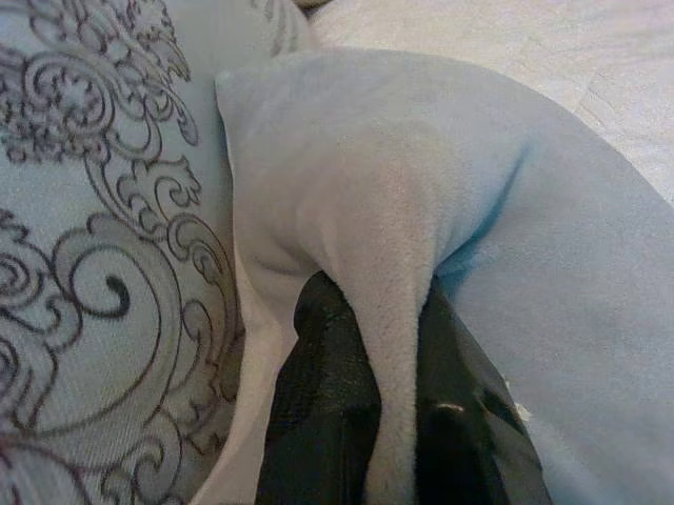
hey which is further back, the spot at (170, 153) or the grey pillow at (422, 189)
spot at (170, 153)
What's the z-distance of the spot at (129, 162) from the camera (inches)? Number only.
6.5
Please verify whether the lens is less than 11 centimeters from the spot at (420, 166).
yes
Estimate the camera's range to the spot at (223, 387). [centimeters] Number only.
16.9
